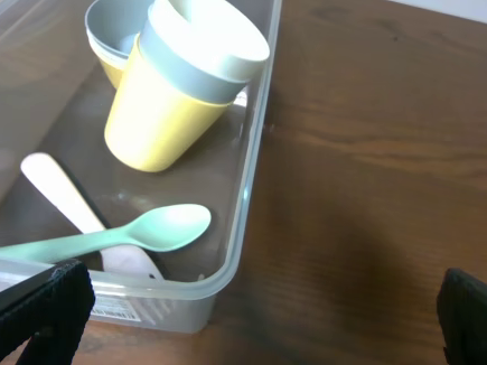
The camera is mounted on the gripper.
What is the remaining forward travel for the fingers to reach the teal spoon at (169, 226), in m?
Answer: 0.141
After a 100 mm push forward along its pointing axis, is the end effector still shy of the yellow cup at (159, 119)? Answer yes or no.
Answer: yes
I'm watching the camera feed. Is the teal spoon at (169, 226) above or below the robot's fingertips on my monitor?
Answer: above
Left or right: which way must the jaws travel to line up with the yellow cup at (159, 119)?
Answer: left
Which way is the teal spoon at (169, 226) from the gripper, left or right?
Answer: left
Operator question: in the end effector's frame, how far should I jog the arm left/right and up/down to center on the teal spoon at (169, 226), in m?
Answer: left 0.064, down 0.076
